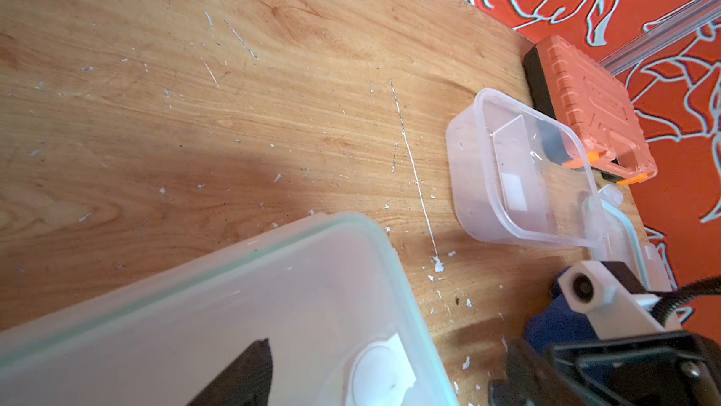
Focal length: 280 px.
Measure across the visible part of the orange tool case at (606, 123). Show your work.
Real size ≈ 30.5 cm
Edge pixels: (532, 48), (656, 174)
Apparent size = sqrt((656 - 532)^2 + (174 - 48)^2) = 177 px
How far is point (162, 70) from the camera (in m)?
0.178
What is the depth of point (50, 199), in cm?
13.5
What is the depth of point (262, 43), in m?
0.222
